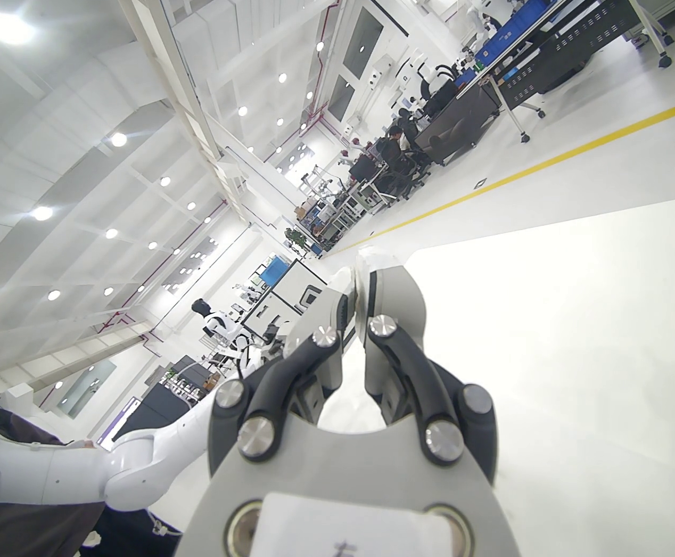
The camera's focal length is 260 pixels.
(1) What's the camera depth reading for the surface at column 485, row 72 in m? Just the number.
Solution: 1.89
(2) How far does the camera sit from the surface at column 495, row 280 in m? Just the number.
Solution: 0.43
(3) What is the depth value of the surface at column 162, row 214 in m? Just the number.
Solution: 4.92
